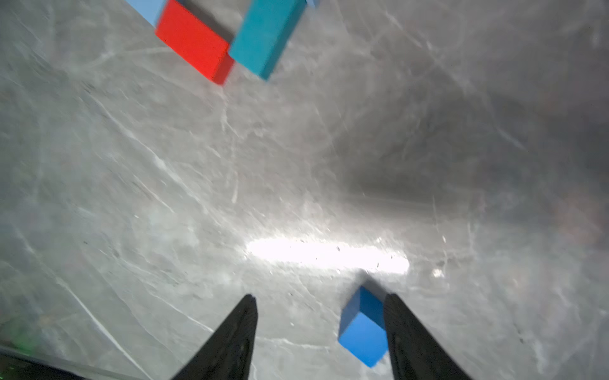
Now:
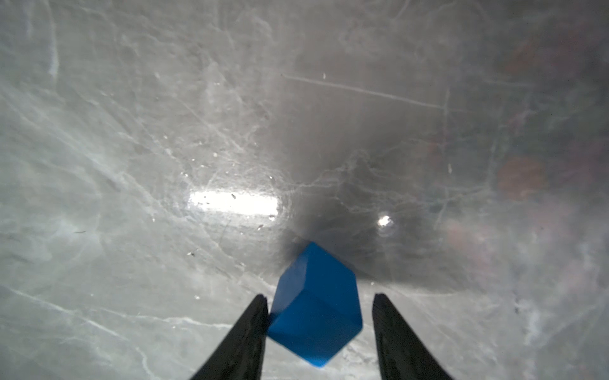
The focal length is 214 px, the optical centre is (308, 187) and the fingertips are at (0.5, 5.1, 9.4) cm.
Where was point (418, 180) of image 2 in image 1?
[425, 246]
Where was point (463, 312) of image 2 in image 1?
[478, 341]
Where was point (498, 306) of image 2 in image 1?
[505, 336]
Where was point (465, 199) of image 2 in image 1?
[458, 257]
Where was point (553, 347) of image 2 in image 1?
[565, 375]
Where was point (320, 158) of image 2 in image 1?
[365, 236]
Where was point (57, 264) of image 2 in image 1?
[215, 300]
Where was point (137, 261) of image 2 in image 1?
[259, 298]
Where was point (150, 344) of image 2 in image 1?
[259, 358]
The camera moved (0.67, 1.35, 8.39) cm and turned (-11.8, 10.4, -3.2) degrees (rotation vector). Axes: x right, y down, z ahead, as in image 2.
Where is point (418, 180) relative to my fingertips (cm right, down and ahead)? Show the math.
In image 1: (425, 246)
Lens distortion: small
Without the rotation = (425, 246) rotated by (11.8, -10.4, 3.2) degrees = (374, 203)
Disparity in x = 374 - 418 = -44 px
Pixels from centre = 374 - 308 = 66 px
Depth = (focal length · move right - pixels from centre · move ahead) / disparity = (214 · 0.67 - 66 · 8.39) / (-44) = (143.38 - 553.74) / (-44) = -410.36 / (-44) = 9.3 cm
Right of the camera = (x - centre x) · depth / focal length = (418 - 308) · 9.3 / 214 = 4.8 cm
Down from the camera = (y - centre y) · depth / focal length = (180 - 187) · 9.3 / 214 = -0.3 cm
From the fingertips = (right, down, depth) - fingertips = (4.8, -0.3, 9.3) - (0.5, 5.1, 9.4) = (4.3, -5.4, -0.1) cm
Would closing now pinch that exact spot? no
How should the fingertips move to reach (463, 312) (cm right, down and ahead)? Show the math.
In image 1: (478, 341)
Lens distortion: small
Without the rotation = (478, 341) rotated by (11.8, -10.4, 3.2) degrees = (403, 277)
Disparity in x = 403 - 463 = -60 px
Pixels from centre = 403 - 308 = 95 px
Depth = (focal length · move right - pixels from centre · move ahead) / disparity = (214 · 0.67 - 95 · 8.39) / (-60) = (143.38 - 797.05) / (-60) = -653.67 / (-60) = 10.9 cm
Right of the camera ≈ 7.9 cm
Down from the camera ≈ 6.0 cm
From the fingertips = (right, down, depth) - fingertips = (7.9, 6.0, 10.9) - (0.5, 5.1, 9.4) = (7.4, 0.9, 1.5) cm
Would closing now pinch that exact spot? no
